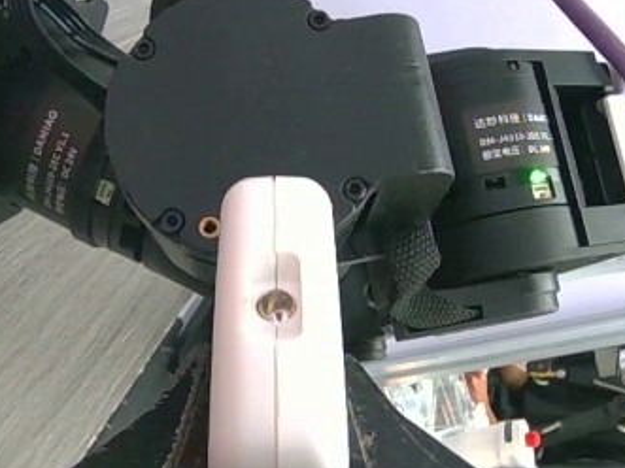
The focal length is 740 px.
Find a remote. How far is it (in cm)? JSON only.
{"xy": [280, 361], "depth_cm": 8.8}
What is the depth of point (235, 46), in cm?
14.6
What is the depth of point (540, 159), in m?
0.214
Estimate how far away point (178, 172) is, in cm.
14.1
